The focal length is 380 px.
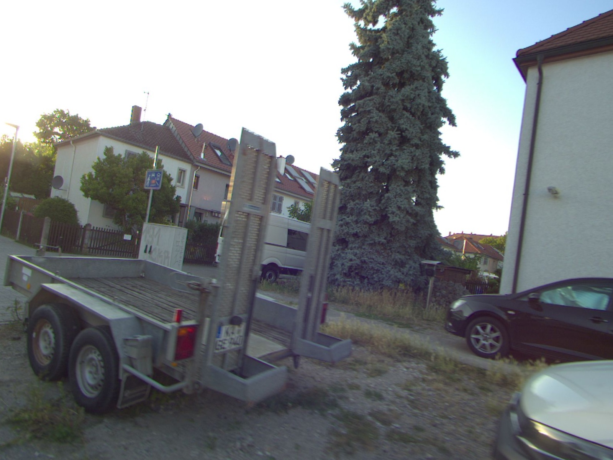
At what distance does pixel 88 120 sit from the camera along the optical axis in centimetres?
5165

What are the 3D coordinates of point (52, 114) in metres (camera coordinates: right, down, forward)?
(-33.01, -14.47, 49.19)

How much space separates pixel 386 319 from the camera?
28.2 ft

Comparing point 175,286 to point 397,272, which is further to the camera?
point 397,272

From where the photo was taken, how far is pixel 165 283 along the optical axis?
539 centimetres

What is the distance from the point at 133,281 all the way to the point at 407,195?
7673 millimetres

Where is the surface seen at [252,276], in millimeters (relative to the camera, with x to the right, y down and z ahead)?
(-425, 355, 2974)

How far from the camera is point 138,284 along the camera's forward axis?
5276 millimetres

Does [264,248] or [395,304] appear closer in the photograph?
[264,248]

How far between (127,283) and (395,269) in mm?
7408

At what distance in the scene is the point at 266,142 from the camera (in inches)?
115

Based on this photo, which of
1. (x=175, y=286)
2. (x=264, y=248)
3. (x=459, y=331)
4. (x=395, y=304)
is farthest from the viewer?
(x=395, y=304)

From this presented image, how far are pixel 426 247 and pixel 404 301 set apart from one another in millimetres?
2115

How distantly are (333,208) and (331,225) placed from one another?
7.2 inches

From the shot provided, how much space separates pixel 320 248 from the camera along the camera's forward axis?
12.8 feet

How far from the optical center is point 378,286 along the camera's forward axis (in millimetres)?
10439

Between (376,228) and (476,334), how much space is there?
5.40 metres

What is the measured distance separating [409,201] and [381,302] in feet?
9.55

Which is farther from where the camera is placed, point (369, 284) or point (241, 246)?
point (369, 284)

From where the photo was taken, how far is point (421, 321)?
8.78m

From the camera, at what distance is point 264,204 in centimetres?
300

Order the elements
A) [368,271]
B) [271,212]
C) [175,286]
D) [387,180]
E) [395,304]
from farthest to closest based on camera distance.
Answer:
1. [387,180]
2. [368,271]
3. [395,304]
4. [175,286]
5. [271,212]

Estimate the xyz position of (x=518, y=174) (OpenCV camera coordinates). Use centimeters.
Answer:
(477, -118, 857)
